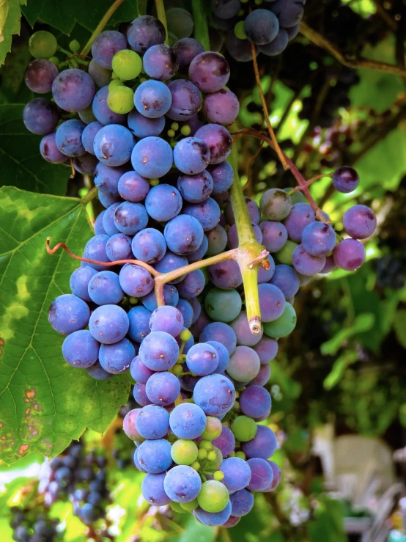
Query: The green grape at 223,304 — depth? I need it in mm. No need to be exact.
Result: 307
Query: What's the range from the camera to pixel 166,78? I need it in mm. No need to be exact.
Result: 292
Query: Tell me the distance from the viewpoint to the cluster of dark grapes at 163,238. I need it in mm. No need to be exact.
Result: 288
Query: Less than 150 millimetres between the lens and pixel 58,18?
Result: No.
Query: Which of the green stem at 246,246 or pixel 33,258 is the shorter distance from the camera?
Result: green stem at 246,246
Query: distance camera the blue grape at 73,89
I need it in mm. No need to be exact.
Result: 300
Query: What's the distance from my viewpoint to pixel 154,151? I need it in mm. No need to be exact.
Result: 287
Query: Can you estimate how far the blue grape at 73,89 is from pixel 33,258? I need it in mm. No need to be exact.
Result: 75
